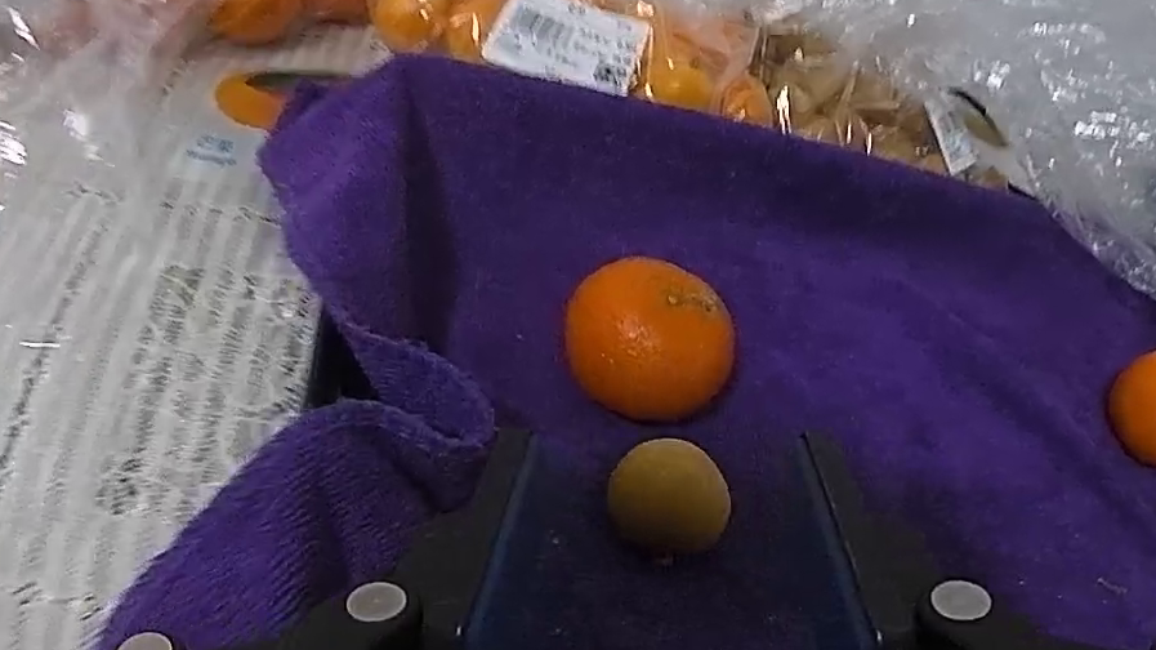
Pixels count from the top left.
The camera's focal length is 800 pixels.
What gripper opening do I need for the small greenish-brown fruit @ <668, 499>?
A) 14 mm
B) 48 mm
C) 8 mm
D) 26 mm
D)
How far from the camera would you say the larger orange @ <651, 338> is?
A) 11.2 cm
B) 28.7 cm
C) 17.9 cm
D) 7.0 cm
C)
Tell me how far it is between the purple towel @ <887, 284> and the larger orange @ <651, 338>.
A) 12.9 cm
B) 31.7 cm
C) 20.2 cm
A)
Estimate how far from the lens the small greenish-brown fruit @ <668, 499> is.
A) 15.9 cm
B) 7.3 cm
A)
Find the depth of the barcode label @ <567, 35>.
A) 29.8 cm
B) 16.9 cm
A)
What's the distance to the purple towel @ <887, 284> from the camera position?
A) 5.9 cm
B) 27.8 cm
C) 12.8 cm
B)
